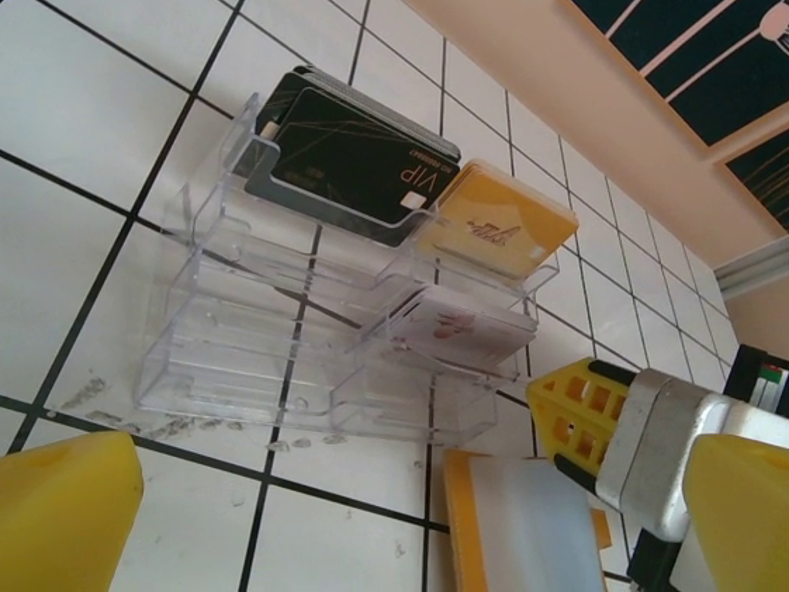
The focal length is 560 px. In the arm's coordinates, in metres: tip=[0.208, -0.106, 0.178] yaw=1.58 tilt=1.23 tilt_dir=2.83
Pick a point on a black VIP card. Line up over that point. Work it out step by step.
Black VIP card: at (346, 159)
Where the gripper would land: (94, 568)
Offset right in the picture ≈ 0.025 m
Offset up in the picture ≈ 0.147 m
Picture right, in the arm's axes = (cos(yaw), sin(yaw)) = (cos(1.58), sin(1.58)) = (-0.009, 1.000)
Picture up, in the arm's axes = (-sin(yaw), cos(yaw)) = (-1.000, -0.009)
Move = offset right × picture right + offset up × picture up = 0.025 × (-0.009, 1.000) + 0.147 × (-1.000, -0.009) = (-0.147, 0.024) m
New position = tip + move = (0.208, -0.106) + (-0.147, 0.024) = (0.061, -0.082) m
Distance to move = √((-0.147)² + 0.024²) = 0.149 m
Already lined up (within 0.02 m)? 0.149 ≥ 0.02, so no
